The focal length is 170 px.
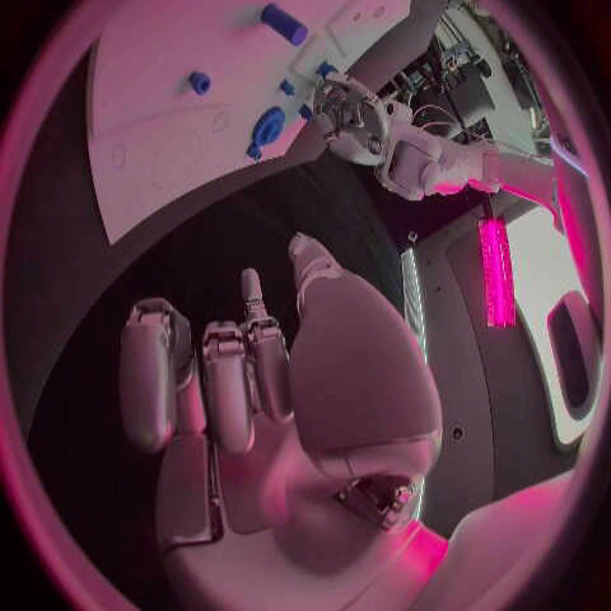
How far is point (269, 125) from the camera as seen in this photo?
0.679 feet

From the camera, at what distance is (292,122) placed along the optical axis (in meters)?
0.269

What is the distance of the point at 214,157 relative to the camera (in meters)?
0.186

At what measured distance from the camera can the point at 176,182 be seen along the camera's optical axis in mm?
159

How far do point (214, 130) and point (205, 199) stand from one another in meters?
0.138

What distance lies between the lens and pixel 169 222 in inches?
8.40

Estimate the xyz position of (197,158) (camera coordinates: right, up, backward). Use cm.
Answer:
(-12.9, 14.7, -16.1)

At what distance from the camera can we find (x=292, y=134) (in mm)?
313

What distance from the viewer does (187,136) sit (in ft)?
0.400

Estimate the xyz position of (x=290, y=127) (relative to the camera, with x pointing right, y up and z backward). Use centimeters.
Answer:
(-2.2, 29.7, -28.5)

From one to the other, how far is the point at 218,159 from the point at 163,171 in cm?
9.3

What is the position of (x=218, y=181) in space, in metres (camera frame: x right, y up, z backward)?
(-0.149, 0.179, -0.256)

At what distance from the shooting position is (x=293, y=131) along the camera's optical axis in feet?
1.004

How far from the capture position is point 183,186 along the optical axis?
0.177m
